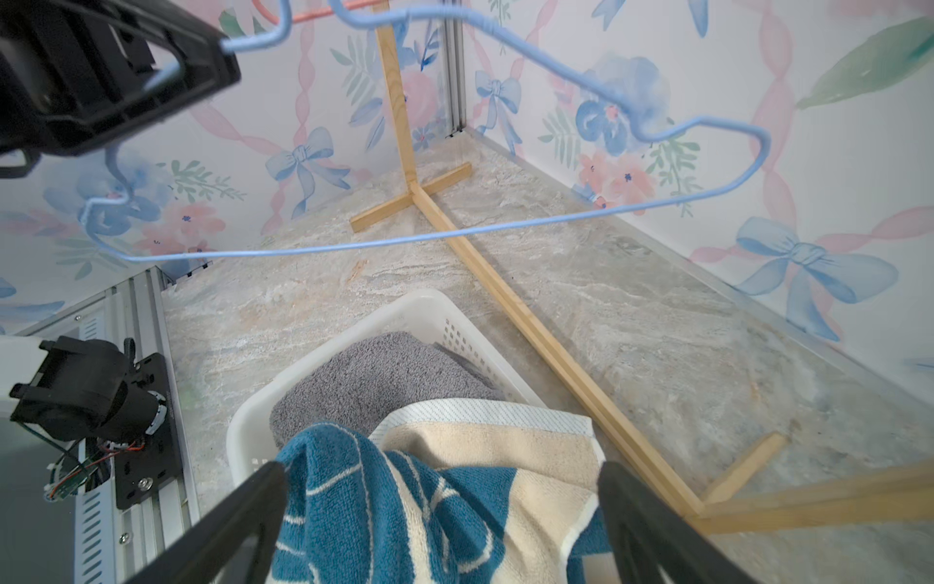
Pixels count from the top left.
The grey towel located at <390, 372> lies to the gripper's left.
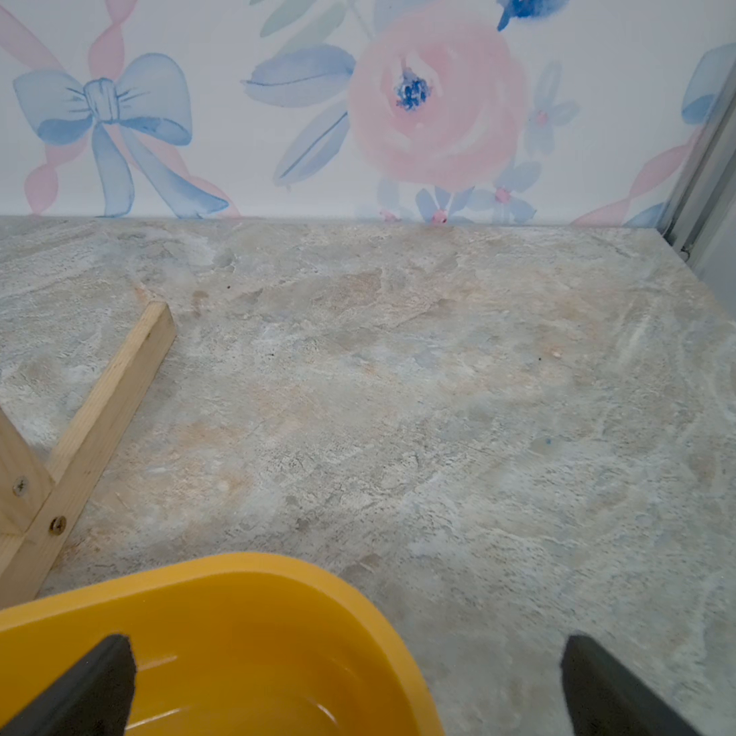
The yellow bin located at <281, 688> lies to the gripper's left.
